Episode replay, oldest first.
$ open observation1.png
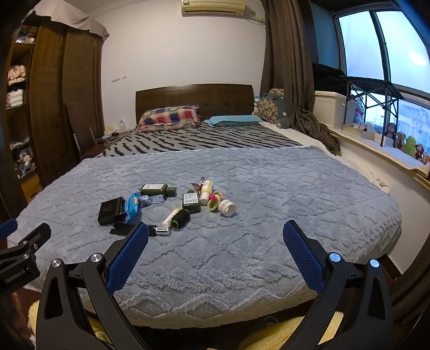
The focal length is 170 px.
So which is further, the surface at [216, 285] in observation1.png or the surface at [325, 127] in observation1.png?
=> the surface at [325, 127] in observation1.png
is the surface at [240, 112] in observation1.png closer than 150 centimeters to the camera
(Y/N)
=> N
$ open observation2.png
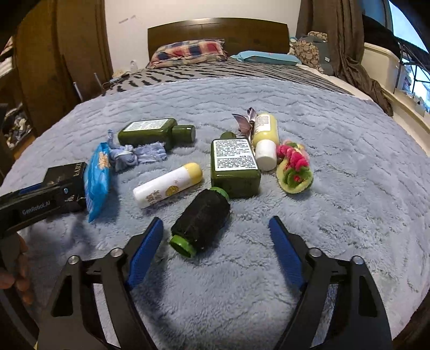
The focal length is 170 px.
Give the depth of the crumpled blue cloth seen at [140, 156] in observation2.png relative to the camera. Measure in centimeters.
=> about 18.5 centimeters
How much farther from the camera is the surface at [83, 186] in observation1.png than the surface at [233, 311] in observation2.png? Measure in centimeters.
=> 42.5 centimeters
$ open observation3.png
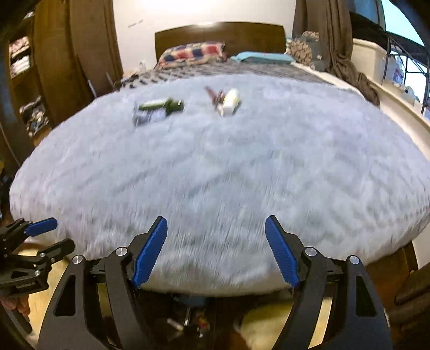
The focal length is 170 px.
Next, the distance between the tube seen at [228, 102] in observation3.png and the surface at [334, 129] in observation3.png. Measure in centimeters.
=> about 21.5 centimeters
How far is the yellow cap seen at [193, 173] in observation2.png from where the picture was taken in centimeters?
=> about 14.8 centimeters
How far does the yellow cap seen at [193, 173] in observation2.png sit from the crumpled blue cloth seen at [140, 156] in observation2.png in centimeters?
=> about 8.2 centimeters
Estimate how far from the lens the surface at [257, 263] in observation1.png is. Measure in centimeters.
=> about 24.9 centimeters
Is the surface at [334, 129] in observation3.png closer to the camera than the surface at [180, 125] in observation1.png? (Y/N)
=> Y
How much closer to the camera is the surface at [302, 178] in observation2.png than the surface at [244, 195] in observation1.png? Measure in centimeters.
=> 31.7 centimeters
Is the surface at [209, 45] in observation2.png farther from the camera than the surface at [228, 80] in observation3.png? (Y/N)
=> Y
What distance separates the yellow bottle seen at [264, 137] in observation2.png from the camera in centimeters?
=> about 16.8 centimeters
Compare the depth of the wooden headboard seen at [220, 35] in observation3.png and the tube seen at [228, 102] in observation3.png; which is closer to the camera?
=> the tube
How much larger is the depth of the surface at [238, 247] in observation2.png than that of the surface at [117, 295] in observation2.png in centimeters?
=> about 6.3 centimeters
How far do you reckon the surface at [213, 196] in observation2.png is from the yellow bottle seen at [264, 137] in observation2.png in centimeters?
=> about 9.4 centimeters
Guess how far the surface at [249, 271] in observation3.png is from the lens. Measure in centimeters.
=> about 12.1 centimeters
